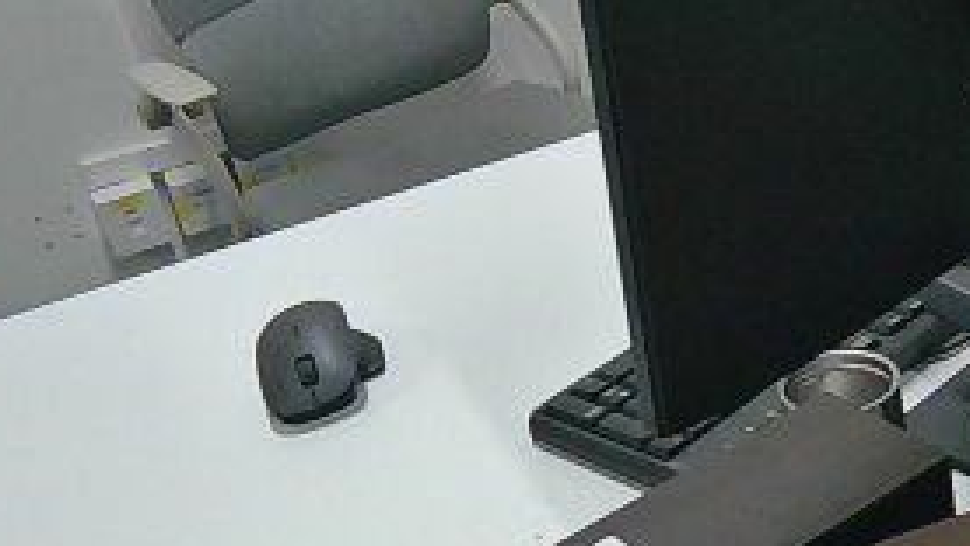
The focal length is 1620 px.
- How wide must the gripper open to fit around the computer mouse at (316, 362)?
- About 7.5 cm.
